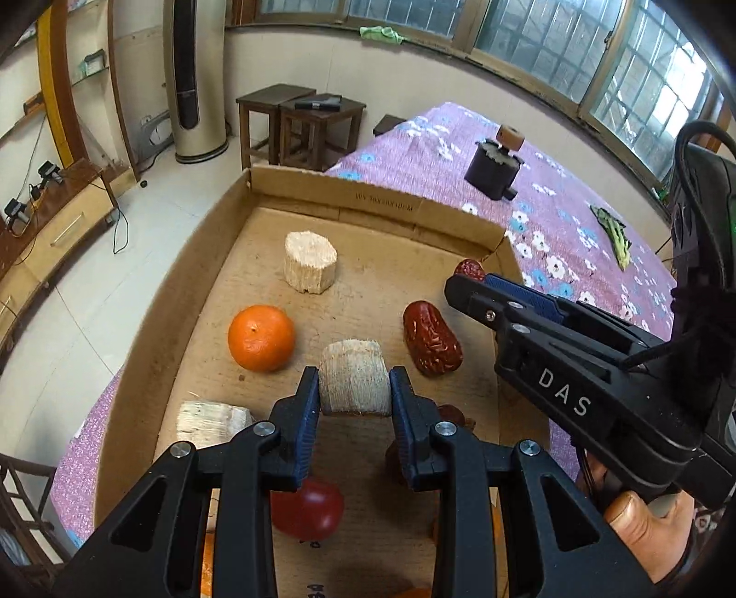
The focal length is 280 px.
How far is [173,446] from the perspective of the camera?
0.064 m

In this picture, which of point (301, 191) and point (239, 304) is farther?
point (301, 191)

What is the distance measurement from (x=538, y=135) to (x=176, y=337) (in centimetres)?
140.6

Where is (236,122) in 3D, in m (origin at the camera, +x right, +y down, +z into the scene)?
(-0.798, -1.217, 1.524)

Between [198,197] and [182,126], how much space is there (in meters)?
0.526

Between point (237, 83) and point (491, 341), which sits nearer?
point (491, 341)

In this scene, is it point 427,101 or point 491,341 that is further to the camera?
point 427,101

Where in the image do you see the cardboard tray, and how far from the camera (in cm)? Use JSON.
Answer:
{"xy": [368, 202], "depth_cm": 19.4}

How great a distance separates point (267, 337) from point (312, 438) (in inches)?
2.16

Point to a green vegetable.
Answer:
(614, 234)

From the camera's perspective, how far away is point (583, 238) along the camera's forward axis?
0.326 meters

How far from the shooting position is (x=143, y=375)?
0.341ft

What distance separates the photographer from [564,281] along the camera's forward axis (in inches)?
9.83

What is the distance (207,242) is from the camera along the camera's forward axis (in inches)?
5.91

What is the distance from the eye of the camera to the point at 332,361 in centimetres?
11.1

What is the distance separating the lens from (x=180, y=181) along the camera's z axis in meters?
1.334

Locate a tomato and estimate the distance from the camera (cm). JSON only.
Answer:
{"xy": [307, 508], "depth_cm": 8.7}

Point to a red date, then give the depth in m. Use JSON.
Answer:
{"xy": [431, 338], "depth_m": 0.145}

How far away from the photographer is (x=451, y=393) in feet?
0.507

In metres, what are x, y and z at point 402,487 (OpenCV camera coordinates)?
(0.024, 0.094, 0.120)

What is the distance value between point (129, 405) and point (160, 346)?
0.116ft
